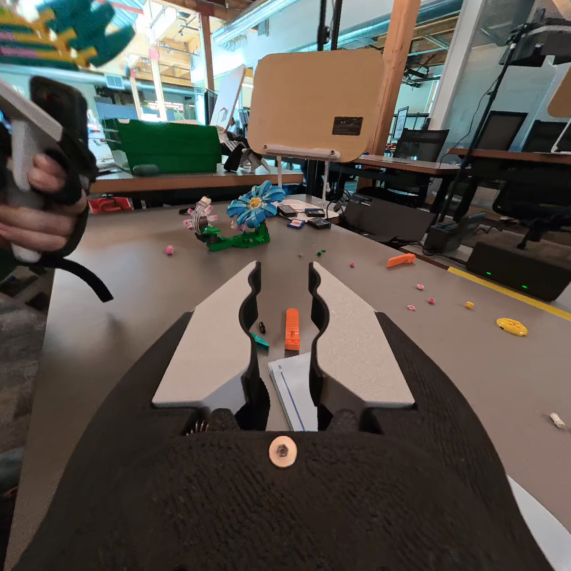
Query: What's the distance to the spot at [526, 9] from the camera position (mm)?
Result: 2664 millimetres
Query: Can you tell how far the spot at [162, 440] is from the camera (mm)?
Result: 56 millimetres
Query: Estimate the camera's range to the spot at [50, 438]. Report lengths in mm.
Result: 174 millimetres
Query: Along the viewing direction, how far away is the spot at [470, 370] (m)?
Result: 0.252 metres
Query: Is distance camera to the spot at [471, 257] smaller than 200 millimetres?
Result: no
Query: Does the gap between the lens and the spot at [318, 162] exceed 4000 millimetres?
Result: no
